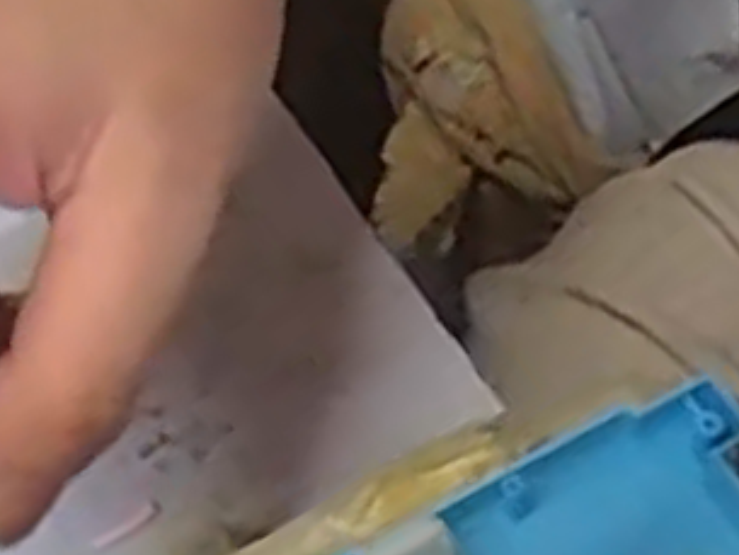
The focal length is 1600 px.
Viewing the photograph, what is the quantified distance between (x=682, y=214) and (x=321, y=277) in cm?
13.2

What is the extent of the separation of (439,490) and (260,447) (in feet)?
0.195

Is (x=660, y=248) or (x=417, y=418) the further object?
(x=660, y=248)

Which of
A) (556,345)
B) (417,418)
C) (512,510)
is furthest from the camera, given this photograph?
(556,345)

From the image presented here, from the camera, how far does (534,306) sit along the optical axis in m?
0.425

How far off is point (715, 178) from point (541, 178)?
0.289m

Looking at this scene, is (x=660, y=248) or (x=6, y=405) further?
(x=660, y=248)

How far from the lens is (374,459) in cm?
33.9

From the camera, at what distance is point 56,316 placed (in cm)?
21.8

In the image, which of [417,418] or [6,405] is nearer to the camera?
[6,405]

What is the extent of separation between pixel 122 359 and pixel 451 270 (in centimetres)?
57.2

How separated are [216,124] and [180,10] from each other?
0.057 ft

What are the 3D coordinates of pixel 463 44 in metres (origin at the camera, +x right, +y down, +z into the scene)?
(0.042, -0.104, 0.723)

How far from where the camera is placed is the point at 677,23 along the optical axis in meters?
0.546

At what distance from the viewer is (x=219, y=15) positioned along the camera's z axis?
22.2cm

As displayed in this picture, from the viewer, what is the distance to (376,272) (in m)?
0.347

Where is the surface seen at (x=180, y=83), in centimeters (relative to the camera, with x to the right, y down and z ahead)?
(-2.6, -2.7, 21.8)

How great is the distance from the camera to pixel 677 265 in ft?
1.382

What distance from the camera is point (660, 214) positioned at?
44.1 centimetres

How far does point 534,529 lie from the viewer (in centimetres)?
28.6

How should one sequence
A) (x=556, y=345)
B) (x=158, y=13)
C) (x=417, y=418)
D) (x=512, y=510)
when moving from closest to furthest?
(x=158, y=13) < (x=512, y=510) < (x=417, y=418) < (x=556, y=345)

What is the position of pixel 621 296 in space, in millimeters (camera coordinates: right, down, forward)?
(64, 5, 421)
